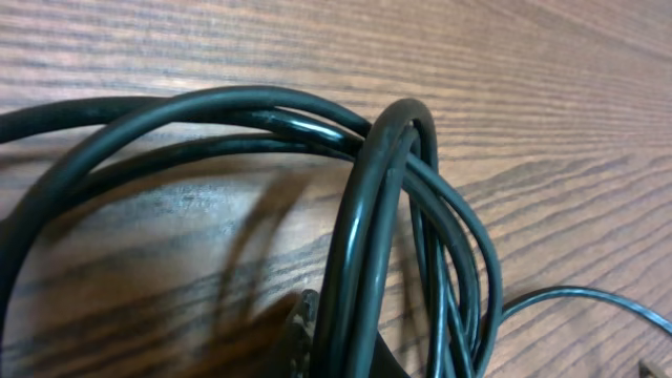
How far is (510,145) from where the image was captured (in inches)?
6.36

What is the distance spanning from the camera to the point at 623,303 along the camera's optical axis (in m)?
0.18

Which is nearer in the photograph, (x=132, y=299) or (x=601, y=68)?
(x=132, y=299)

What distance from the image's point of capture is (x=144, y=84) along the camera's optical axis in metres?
0.09

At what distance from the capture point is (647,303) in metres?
0.19

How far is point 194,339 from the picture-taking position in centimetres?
8.5

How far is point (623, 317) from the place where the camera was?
179 millimetres

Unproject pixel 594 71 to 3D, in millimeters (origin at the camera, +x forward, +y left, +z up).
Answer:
(219, -167, 76)

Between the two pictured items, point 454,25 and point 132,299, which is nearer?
point 132,299

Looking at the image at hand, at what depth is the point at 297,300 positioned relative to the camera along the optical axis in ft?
0.31

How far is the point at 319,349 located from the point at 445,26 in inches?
5.97

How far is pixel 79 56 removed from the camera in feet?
0.28

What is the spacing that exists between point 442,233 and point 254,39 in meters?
0.08

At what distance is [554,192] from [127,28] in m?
0.19

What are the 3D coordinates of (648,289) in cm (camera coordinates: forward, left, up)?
(19.8, -18.2, -5.9)

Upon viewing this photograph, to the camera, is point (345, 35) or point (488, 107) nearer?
point (345, 35)

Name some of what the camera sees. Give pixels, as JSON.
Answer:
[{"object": "bunched cables", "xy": [361, 210]}]

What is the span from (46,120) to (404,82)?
0.11 metres
